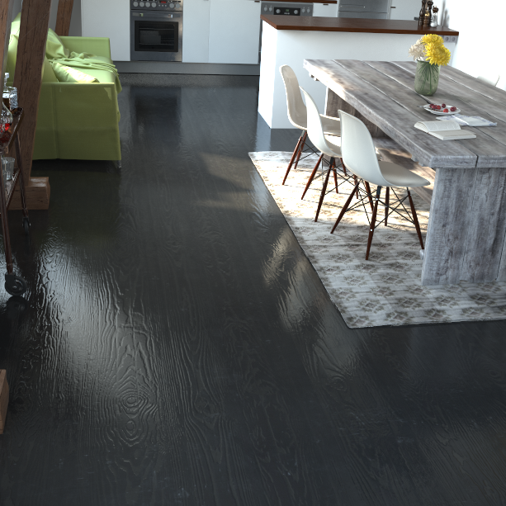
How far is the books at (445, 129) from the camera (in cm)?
370.9
